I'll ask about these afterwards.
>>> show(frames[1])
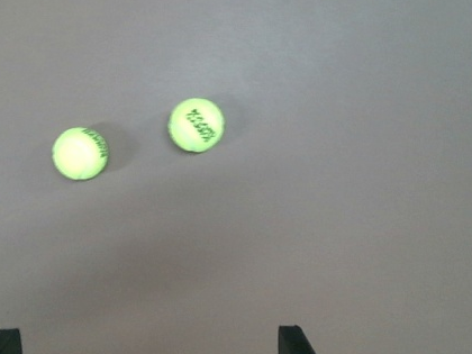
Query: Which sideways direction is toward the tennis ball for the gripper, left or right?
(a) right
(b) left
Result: b
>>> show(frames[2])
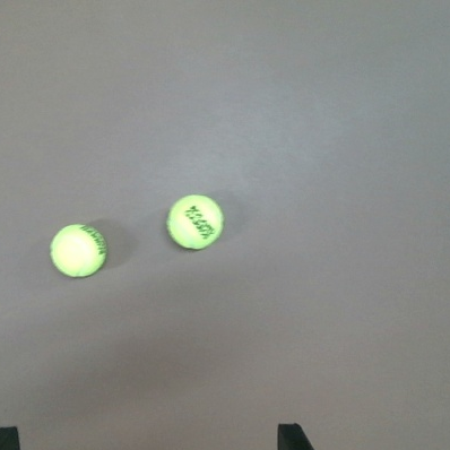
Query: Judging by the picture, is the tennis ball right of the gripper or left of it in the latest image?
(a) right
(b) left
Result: b
